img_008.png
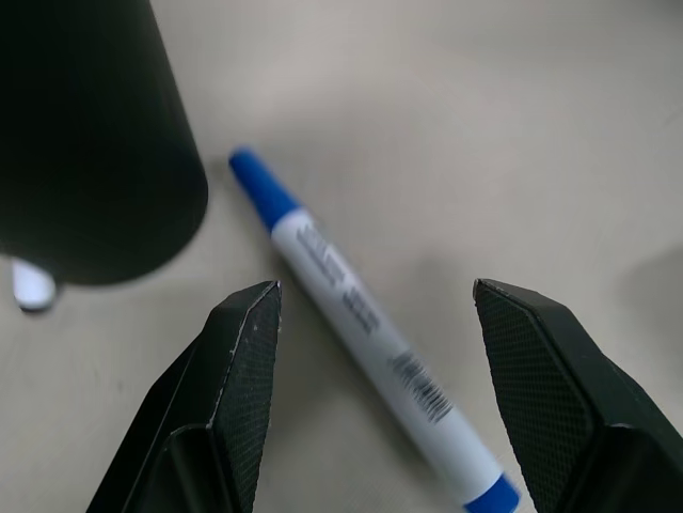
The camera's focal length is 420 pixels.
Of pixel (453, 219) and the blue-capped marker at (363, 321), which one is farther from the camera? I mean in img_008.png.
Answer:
Pixel (453, 219).
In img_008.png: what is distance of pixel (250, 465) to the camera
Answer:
~7.4 cm.
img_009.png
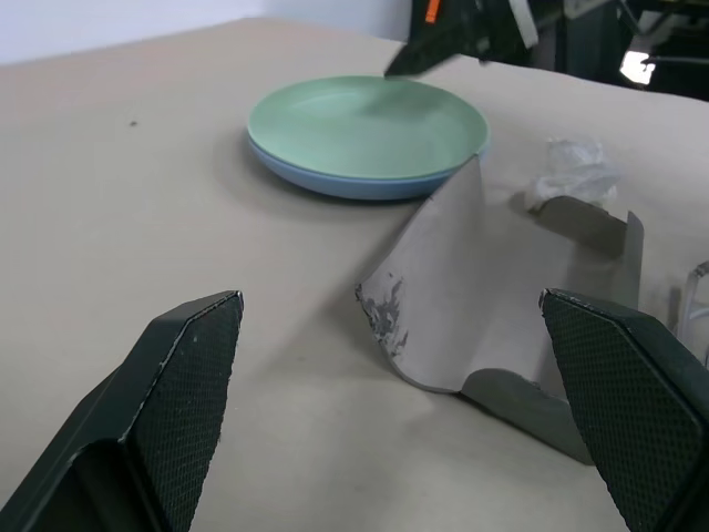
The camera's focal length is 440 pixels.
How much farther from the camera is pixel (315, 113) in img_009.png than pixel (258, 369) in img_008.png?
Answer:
30.4 cm.
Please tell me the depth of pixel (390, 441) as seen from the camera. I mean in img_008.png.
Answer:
~10.6 cm.
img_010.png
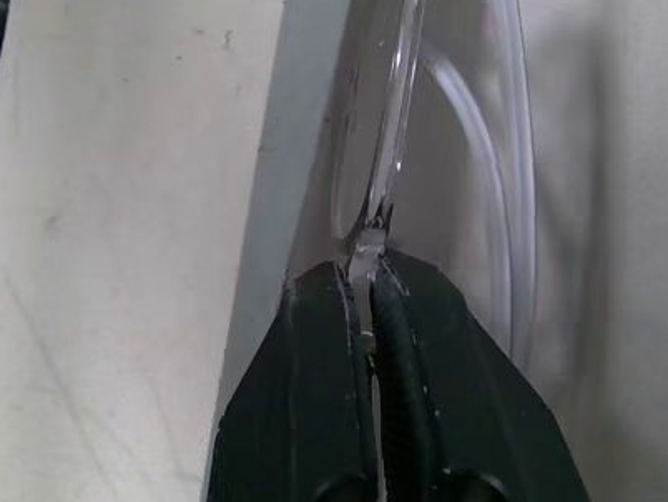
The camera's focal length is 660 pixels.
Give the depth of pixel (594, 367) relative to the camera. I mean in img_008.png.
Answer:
~6.4 cm.
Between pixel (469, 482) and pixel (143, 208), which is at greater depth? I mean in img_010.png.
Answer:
Pixel (143, 208).
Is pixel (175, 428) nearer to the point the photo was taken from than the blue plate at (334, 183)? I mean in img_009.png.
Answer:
Yes.
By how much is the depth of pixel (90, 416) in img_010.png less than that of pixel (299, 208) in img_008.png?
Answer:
2.3 cm.
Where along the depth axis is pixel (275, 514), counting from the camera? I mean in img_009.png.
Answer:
~13.3 cm.
